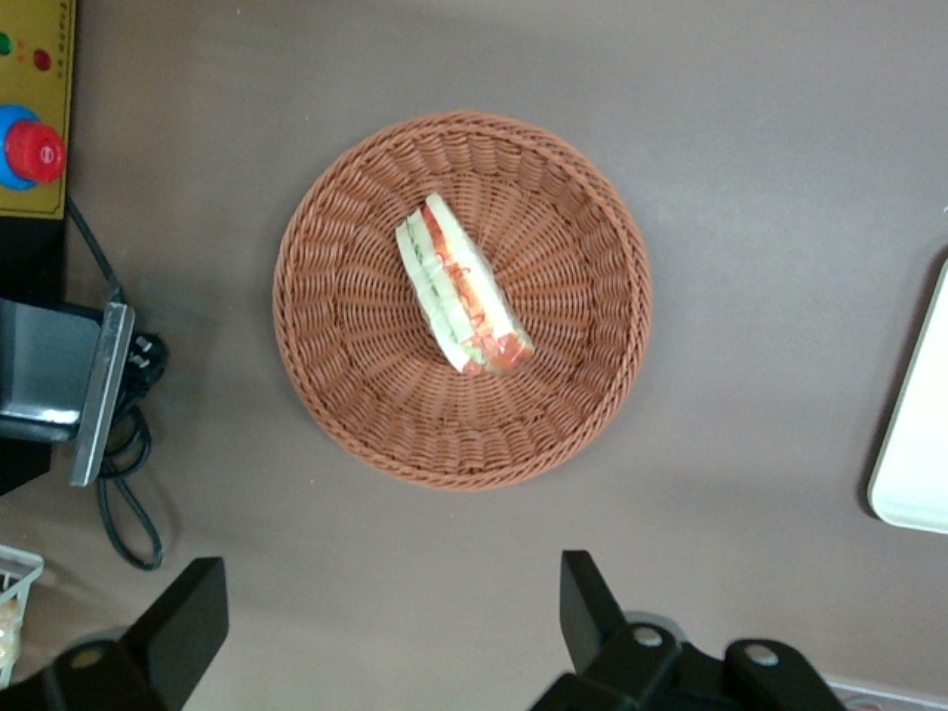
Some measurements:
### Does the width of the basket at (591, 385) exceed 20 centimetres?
Yes

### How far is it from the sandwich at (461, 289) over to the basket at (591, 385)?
15.0 centimetres

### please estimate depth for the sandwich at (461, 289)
39.3 centimetres

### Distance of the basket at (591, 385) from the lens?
47.6 centimetres

